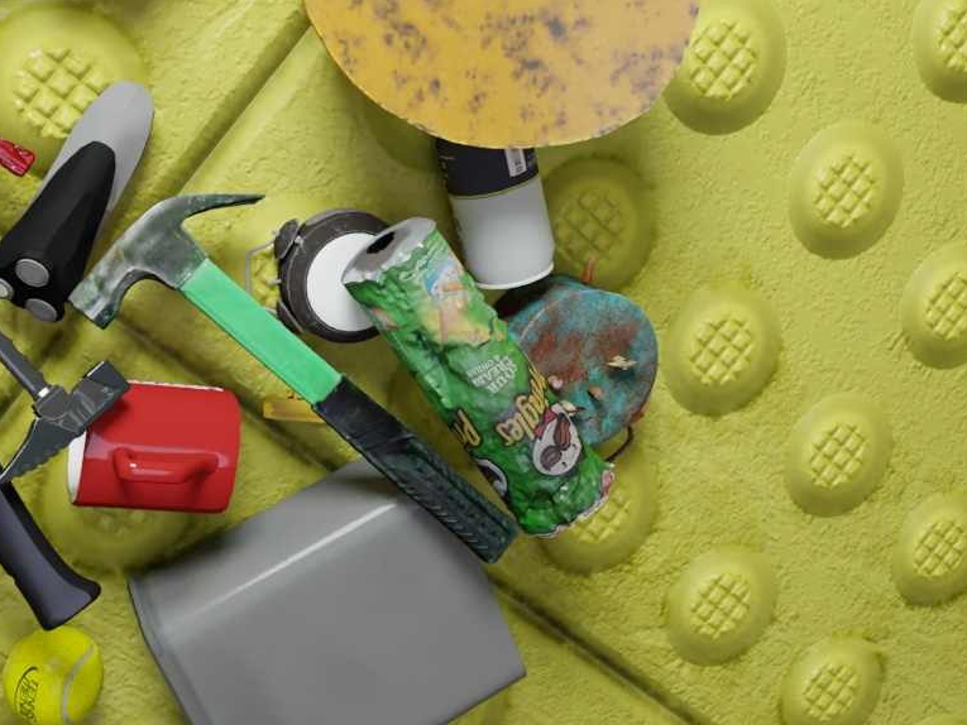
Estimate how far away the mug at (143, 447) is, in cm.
73.7
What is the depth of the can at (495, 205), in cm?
79.9
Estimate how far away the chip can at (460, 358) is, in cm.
75.6
